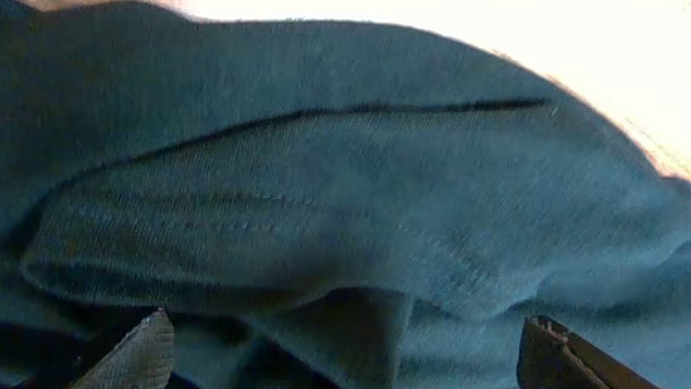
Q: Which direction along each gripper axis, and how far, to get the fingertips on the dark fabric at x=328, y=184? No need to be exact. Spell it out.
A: Left: zero centimetres / up: one centimetre / forward: three centimetres.
